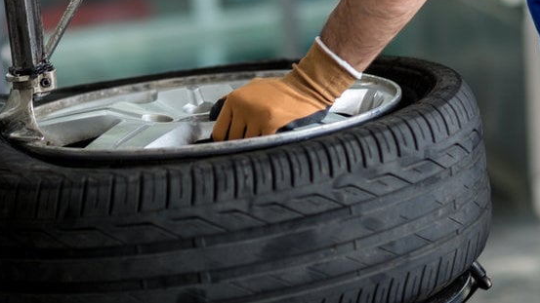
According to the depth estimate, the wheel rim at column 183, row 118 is 6.4ft from the camera.
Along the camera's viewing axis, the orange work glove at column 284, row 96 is 5.9ft out.
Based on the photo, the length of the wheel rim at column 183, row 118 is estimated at 1.4ft.
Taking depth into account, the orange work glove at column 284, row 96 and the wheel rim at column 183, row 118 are 0.6ft apart.
